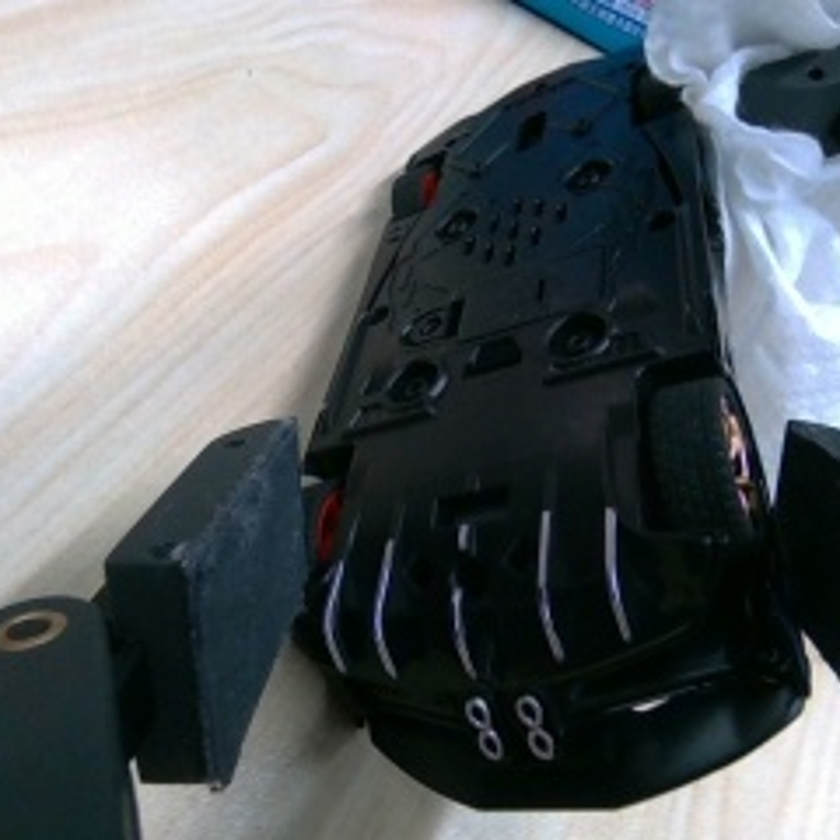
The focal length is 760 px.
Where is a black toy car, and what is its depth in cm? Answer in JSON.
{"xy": [547, 631], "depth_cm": 8.0}
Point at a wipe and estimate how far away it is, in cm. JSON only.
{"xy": [803, 201], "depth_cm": 12.7}
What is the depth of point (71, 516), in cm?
11.7
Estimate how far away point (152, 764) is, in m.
0.067
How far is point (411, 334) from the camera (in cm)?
12.5
